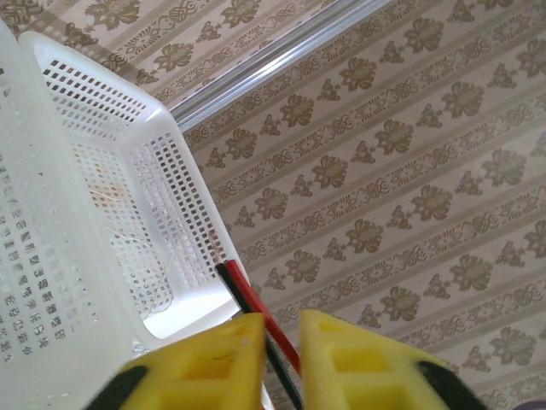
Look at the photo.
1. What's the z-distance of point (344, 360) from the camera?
7.3 cm
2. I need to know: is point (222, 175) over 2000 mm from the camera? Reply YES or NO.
NO
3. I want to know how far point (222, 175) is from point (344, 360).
65.4 cm
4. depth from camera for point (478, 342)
58.4 cm
